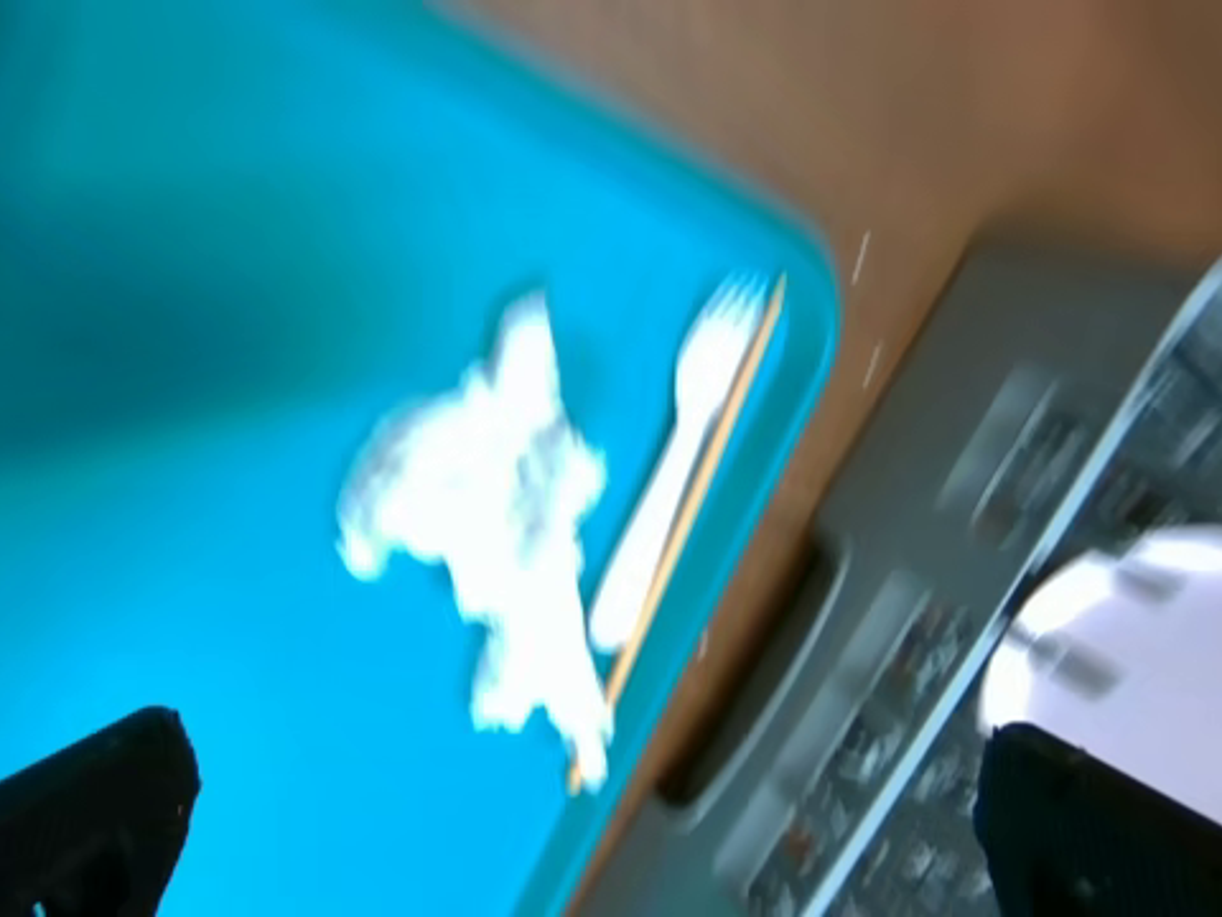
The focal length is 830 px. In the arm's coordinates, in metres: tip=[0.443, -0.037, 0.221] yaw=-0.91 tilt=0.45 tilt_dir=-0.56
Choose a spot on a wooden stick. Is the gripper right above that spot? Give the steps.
Wooden stick: pixel (775, 304)
Spot straight below the gripper: (325, 376)
Gap right in the picture ≈ 0.188 m
Gap up in the picture ≈ 0.019 m
Picture right, in the arm's axes = (cos(yaw), sin(yaw)) = (cos(-0.91), sin(-0.91)) = (0.614, -0.790)
Picture up, in the arm's axes = (-sin(yaw), cos(yaw)) = (0.790, 0.614)
Move = gap right × picture right + gap up × picture up = 0.188 × (0.614, -0.790) + 0.019 × (0.790, 0.614) = (0.130, -0.137) m
Target = tip + move = (0.443, -0.037) + (0.130, -0.137) = (0.573, -0.174) m
Length of the move = √(0.130² + (-0.137)²) = 0.189 m
Lined up (within 0.02 m)? 0.189 ≥ 0.02, so no
